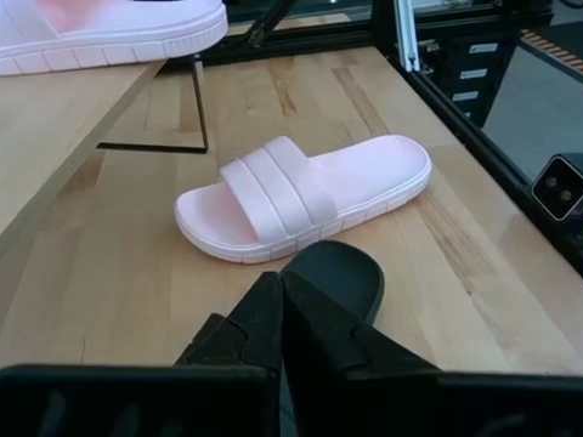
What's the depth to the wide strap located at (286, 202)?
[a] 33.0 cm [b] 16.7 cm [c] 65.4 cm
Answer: [a]
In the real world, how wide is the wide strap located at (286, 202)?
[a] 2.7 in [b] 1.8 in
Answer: [a]
